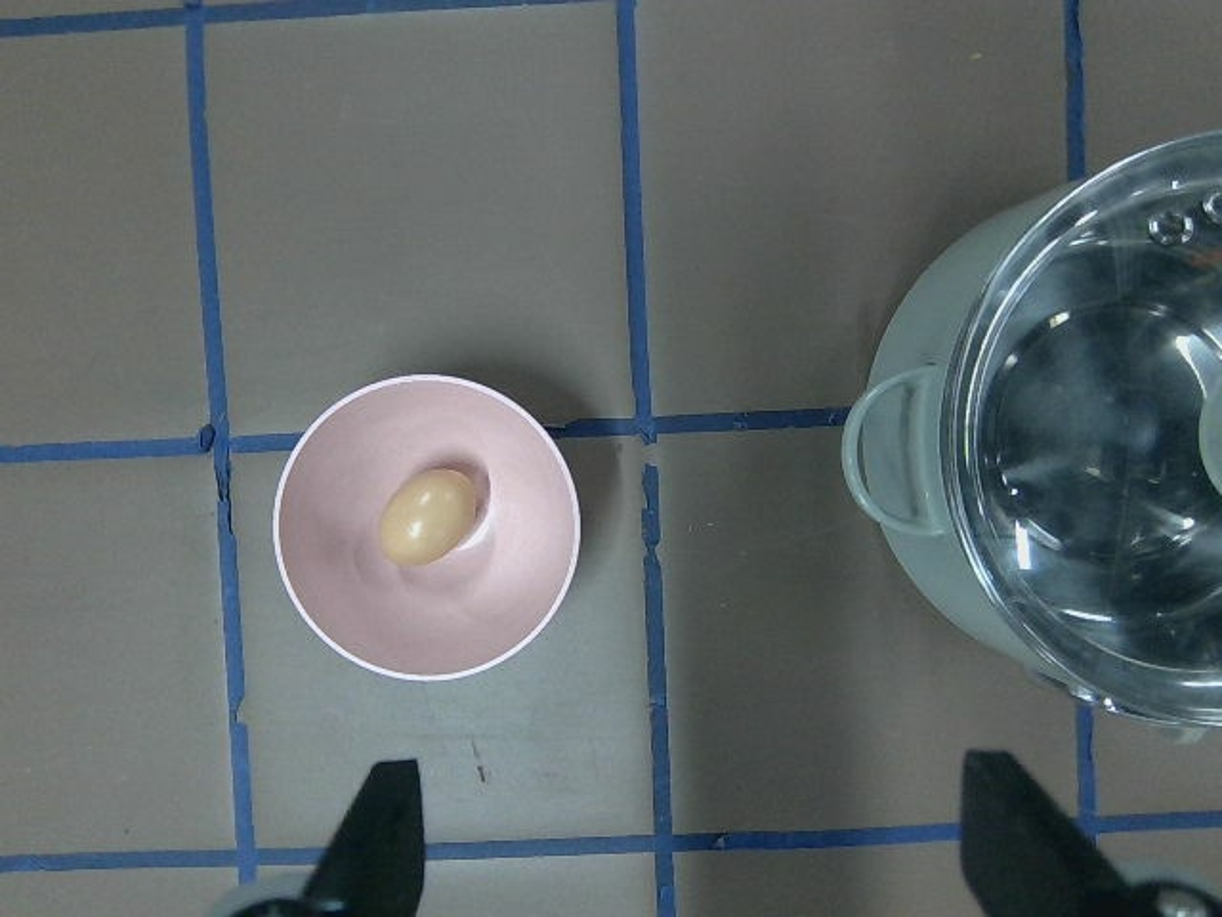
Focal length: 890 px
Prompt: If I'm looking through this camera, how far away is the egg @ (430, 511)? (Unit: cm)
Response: Roughly 45.7 cm.

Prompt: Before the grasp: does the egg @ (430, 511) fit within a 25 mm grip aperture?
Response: Nope.

